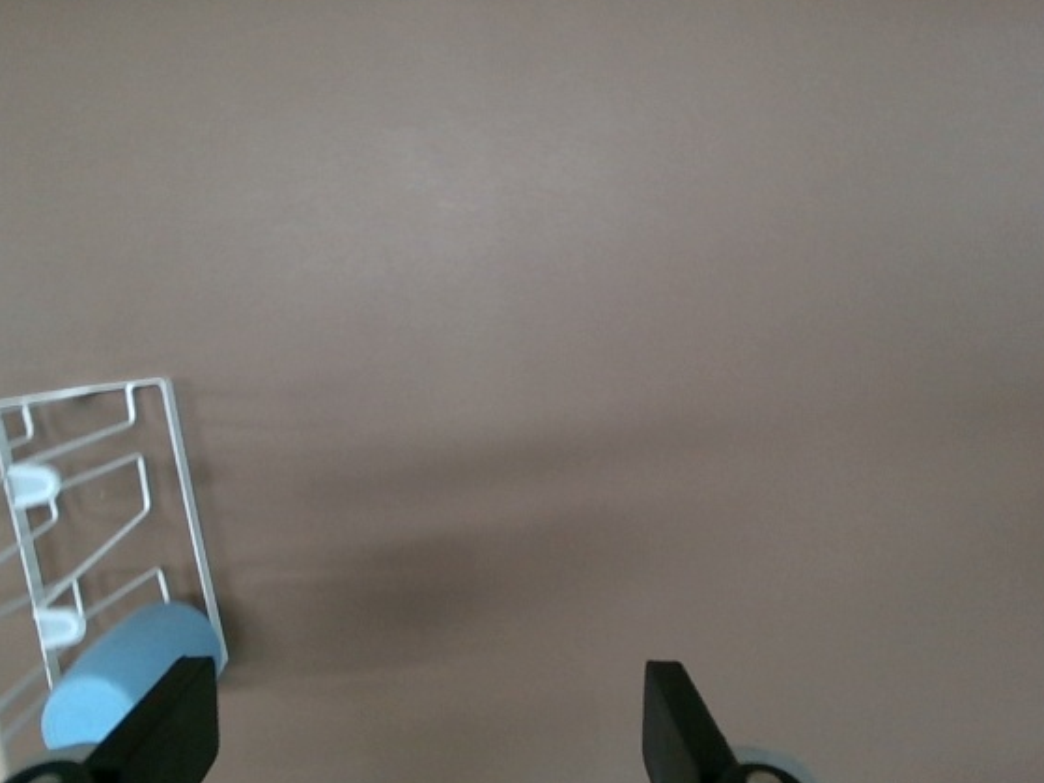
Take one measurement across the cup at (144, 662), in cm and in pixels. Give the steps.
Physical size ≈ 12.4 cm
Endpoints: (42, 714), (212, 628)
Size in the image = sqrt((212 - 42)^2 + (714 - 628)^2) = 191 px
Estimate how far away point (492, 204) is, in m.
0.515
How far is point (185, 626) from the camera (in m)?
0.489
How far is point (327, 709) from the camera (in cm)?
56.4
